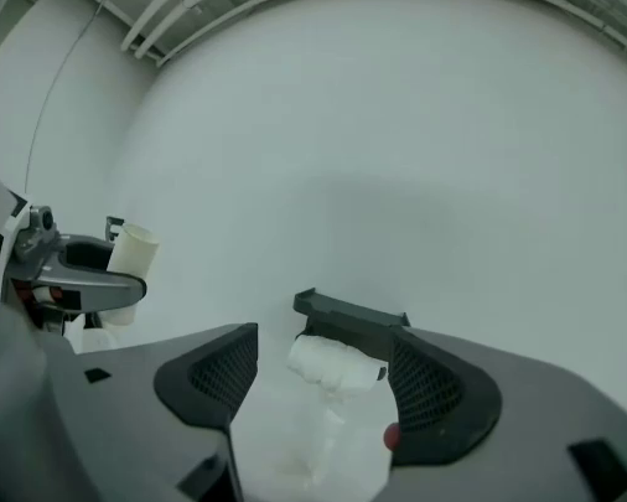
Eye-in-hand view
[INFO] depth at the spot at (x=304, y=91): 16.4in.
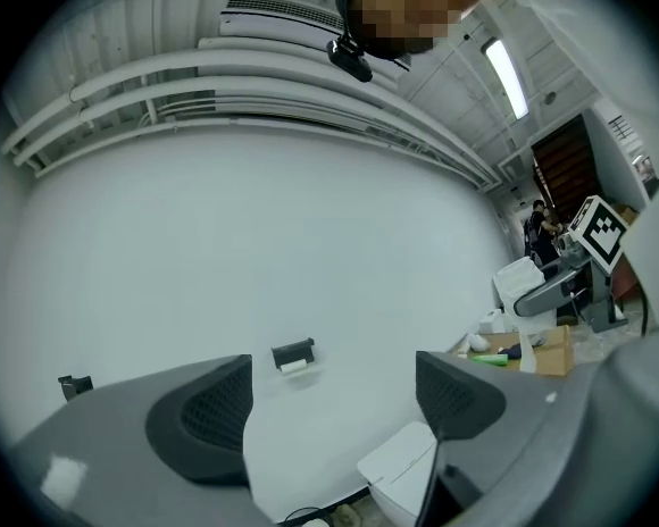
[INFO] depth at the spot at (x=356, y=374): 30.0in.
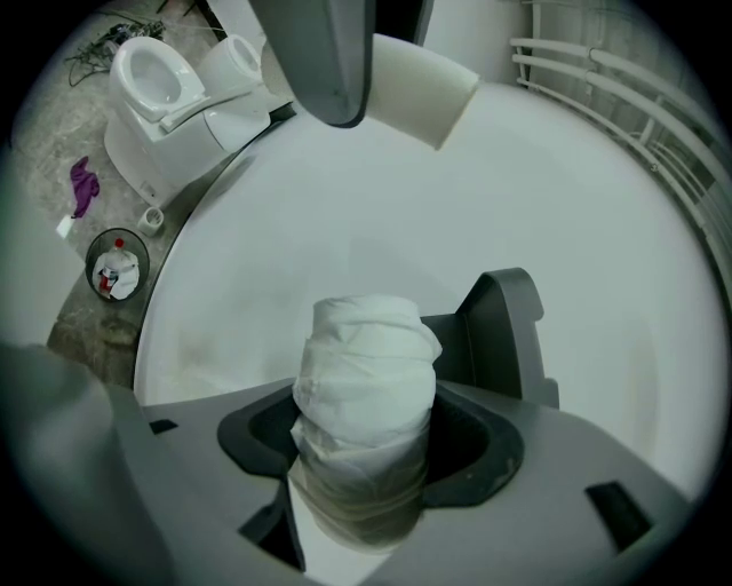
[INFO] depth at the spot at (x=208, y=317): 9.3in.
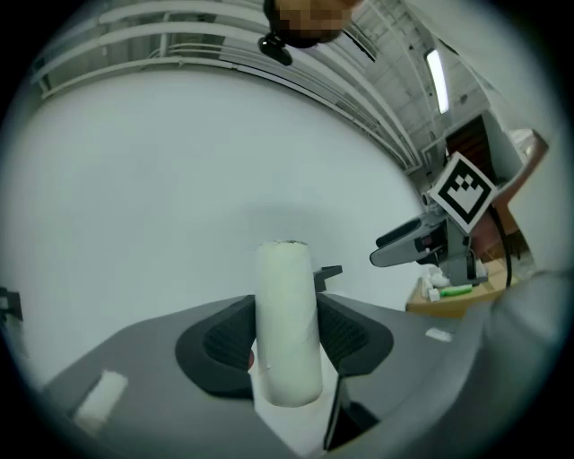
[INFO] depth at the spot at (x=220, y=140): 16.7in.
